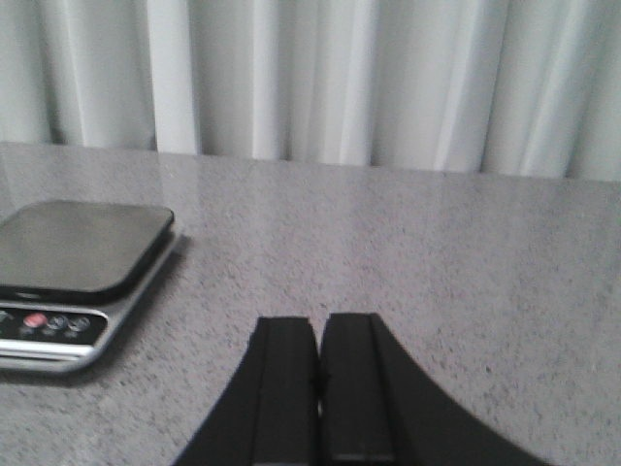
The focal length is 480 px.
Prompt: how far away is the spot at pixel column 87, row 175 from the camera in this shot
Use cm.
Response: It's about 61.3 centimetres away.

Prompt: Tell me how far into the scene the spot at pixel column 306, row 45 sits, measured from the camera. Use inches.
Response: The camera is 26.6 inches from the spot at pixel column 306, row 45.

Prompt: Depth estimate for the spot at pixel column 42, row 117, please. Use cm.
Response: It's roughly 75.1 centimetres from the lens.

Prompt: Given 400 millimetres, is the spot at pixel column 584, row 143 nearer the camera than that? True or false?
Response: false

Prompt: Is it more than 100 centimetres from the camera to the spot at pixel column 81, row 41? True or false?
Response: false

